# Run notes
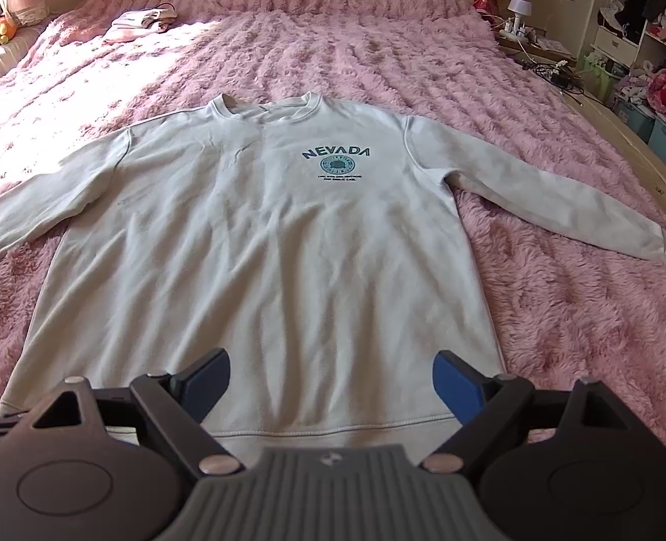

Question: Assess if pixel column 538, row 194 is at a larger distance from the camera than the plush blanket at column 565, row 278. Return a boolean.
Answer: True

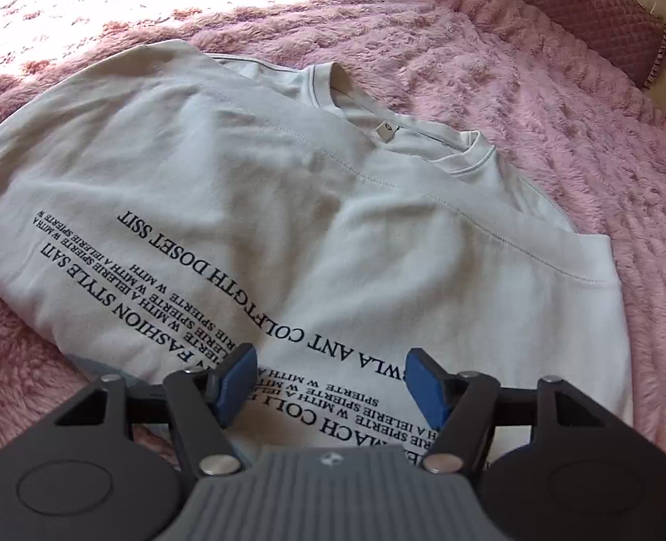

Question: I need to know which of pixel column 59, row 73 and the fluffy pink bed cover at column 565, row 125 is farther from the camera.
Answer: The fluffy pink bed cover at column 565, row 125.

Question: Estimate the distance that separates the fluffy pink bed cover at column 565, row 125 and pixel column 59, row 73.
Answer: About 29.2 in.

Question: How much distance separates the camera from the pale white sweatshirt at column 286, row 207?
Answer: About 9.0 in.

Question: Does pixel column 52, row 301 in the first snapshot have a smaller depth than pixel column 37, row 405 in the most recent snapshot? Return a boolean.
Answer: False

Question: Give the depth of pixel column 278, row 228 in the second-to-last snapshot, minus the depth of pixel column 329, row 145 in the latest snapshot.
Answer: 5.5 in.

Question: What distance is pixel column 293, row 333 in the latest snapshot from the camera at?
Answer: About 7.2 in.

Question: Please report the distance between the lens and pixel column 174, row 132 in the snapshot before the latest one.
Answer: About 22.2 in.

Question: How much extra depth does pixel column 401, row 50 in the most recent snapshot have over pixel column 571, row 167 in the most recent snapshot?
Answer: About 4.9 in.

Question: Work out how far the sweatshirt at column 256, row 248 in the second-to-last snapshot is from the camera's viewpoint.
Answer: About 15.8 in.

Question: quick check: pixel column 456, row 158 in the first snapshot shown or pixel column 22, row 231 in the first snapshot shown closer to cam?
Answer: Pixel column 22, row 231 in the first snapshot shown.

